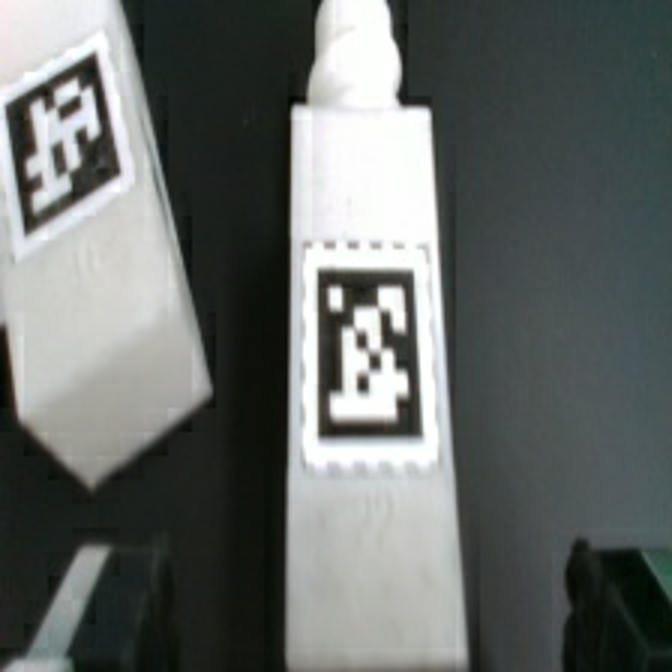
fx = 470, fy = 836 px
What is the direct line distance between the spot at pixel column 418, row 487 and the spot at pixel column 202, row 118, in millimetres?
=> 90 millimetres
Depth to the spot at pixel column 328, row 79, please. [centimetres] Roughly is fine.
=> 11 centimetres
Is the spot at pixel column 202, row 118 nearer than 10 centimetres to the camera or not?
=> No
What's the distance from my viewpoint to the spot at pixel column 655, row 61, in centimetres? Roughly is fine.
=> 15 centimetres
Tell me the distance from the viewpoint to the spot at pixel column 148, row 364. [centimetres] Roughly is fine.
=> 10 centimetres
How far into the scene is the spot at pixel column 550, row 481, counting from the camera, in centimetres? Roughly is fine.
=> 12 centimetres
